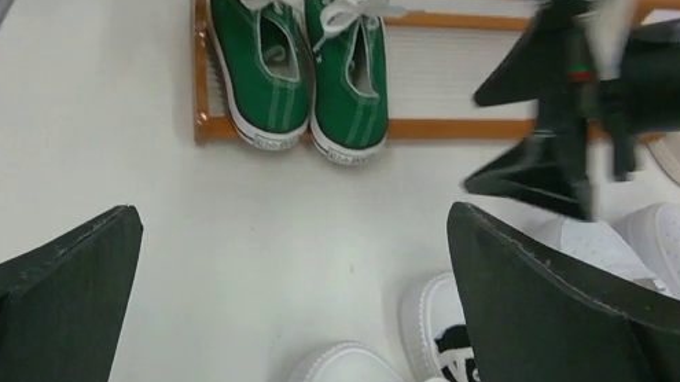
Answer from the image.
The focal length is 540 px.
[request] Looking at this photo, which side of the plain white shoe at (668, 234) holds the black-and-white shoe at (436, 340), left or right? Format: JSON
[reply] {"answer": "left"}
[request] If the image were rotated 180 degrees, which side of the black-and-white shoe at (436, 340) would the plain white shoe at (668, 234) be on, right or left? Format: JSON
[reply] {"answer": "left"}
